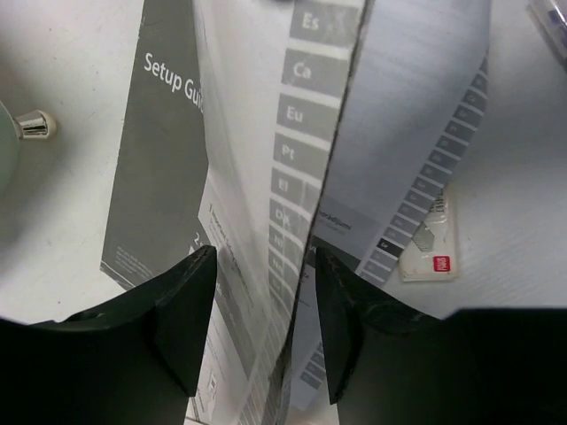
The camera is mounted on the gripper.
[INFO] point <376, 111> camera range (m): 0.183
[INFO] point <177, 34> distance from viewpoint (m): 0.175
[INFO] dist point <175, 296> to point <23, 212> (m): 0.296
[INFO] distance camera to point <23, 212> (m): 0.309
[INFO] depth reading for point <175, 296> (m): 0.093
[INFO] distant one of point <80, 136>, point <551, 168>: point <80, 136>
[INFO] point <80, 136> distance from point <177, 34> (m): 0.165
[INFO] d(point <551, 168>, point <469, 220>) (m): 0.049
